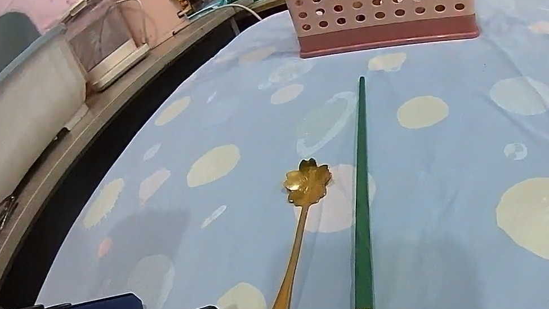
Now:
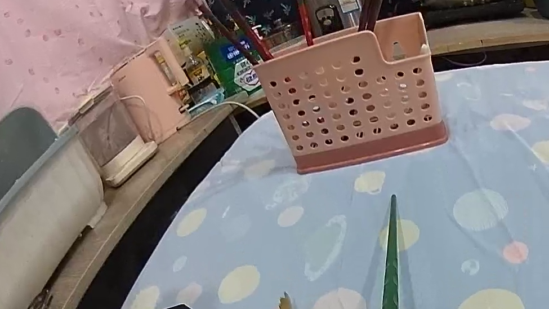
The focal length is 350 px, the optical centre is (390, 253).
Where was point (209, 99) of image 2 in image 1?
[210, 6]
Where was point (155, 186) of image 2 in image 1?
[140, 81]
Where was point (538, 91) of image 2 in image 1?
out of view
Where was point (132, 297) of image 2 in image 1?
[96, 194]
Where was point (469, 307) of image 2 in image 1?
[518, 195]
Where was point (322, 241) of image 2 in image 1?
[323, 116]
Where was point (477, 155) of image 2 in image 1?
[515, 49]
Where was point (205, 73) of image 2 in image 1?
out of view
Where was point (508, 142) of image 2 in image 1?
out of view
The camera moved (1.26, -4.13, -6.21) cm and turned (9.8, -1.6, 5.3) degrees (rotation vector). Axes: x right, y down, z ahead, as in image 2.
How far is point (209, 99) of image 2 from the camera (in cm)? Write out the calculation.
Same point in image 1: (210, 6)
Lens distortion: too large to triangulate
Depth by eye: about 79.5 cm
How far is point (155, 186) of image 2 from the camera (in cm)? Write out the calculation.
Same point in image 1: (140, 81)
Lens distortion: too large to triangulate
Depth by eye: about 49.1 cm
